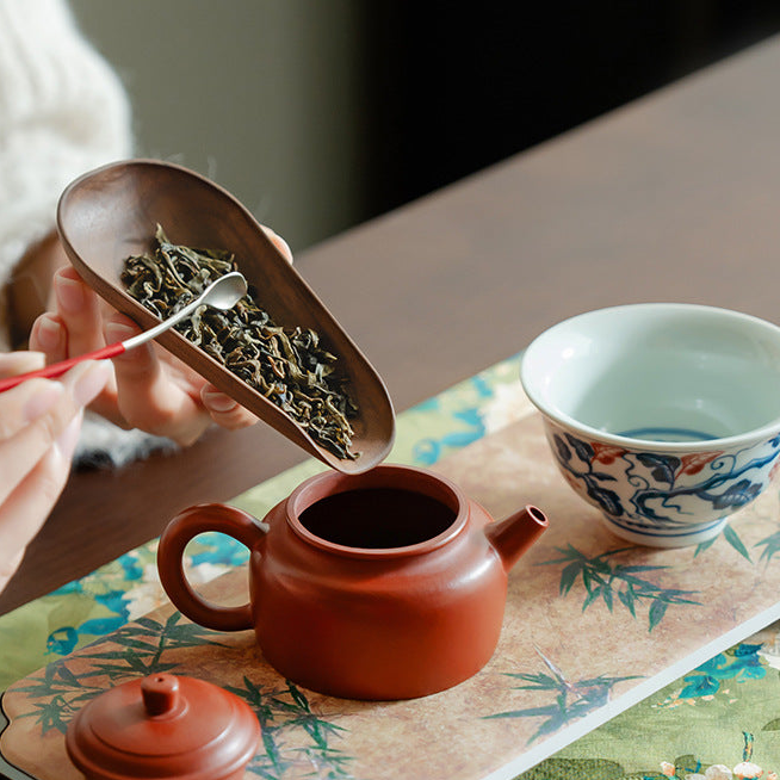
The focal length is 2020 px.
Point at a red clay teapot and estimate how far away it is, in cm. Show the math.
Pixel: (365, 580)
Opposite edges: (161, 576), (505, 583)
Size in the image = √((505 - 161)² + (583 - 576)²) = 344 px
Real size ≈ 11.9 cm
Distance from the camera = focal length × real size / size in the image = 2020 × 11.9 / 344 = 69.9 cm
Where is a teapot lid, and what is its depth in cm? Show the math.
Pixel: (162, 732)
Opposite edges: (67, 740), (258, 728)
Size in the image = √((258 - 67)² + (740 - 728)²) = 191 px
Real size ≈ 6.2 cm
Distance from the camera = focal length × real size / size in the image = 2020 × 6.2 / 191 = 65.6 cm
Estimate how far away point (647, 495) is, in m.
0.76
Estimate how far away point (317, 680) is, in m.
0.70
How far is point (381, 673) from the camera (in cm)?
69.4
